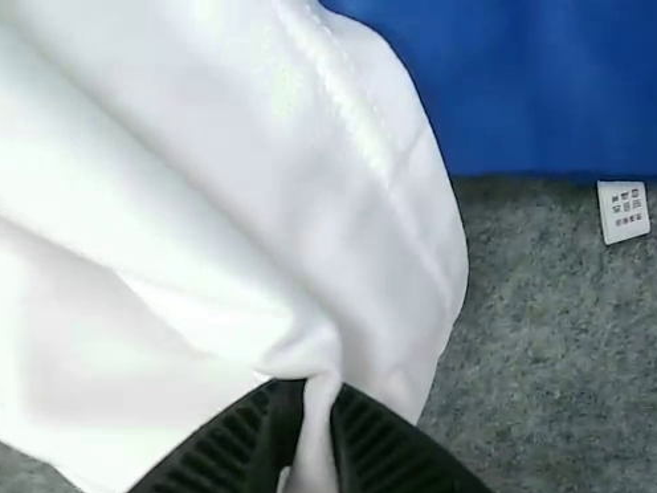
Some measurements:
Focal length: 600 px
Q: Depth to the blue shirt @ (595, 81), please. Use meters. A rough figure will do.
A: 0.15 meters, roughly.
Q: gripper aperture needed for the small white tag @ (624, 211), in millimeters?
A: Just about 13 millimeters.
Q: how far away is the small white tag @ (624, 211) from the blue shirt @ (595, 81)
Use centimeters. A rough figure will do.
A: I get 4 centimeters.
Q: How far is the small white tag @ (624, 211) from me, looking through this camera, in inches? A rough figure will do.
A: That's 7 inches.
